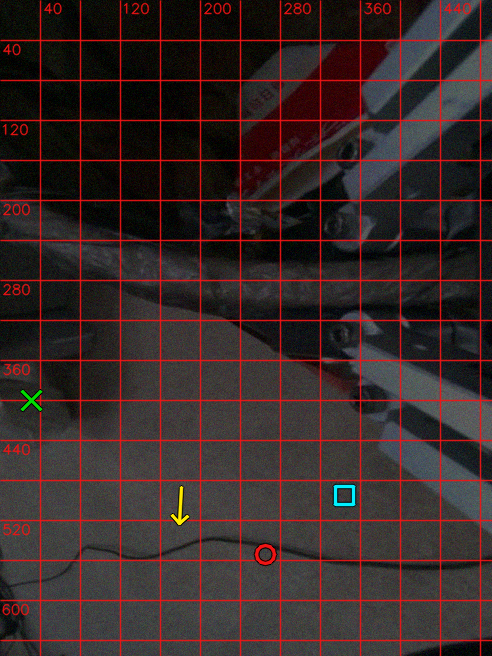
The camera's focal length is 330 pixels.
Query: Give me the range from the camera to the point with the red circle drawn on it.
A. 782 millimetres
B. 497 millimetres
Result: B
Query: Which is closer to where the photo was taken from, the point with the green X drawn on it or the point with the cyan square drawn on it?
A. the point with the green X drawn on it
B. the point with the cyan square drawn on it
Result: B
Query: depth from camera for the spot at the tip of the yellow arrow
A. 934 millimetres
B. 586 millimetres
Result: B
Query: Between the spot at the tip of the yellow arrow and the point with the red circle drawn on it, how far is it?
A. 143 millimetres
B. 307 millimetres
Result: A
